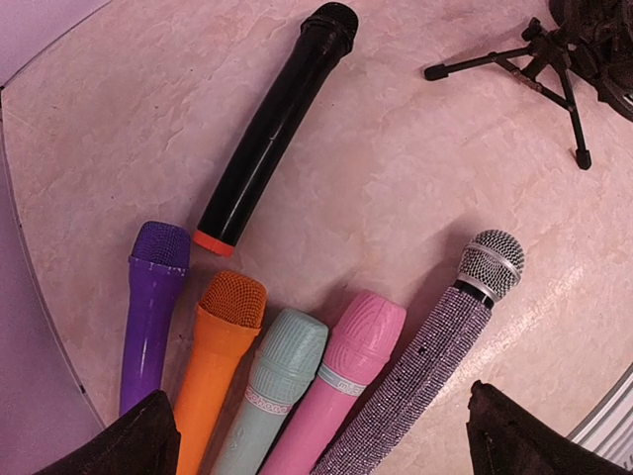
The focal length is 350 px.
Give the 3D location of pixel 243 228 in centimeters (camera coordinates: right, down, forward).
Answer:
(-5.5, -0.8, 25.9)

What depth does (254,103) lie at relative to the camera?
0.294m

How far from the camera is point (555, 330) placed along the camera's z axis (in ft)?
0.853

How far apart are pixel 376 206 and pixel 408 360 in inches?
4.83

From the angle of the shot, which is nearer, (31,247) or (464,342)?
(464,342)

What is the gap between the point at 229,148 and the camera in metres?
0.287

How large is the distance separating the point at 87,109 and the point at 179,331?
252mm

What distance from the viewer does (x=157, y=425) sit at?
8.3 centimetres

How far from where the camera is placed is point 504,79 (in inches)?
11.75

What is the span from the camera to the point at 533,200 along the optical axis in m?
0.279

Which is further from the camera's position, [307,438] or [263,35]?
[263,35]

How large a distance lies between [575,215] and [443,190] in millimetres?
146

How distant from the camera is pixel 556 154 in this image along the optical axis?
286mm

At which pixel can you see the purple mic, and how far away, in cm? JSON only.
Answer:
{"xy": [153, 297], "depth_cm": 22.7}

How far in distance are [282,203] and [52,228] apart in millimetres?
236

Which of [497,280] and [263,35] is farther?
[263,35]

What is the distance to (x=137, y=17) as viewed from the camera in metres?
0.317

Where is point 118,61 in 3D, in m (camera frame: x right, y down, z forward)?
(-0.219, -0.193, 0.307)
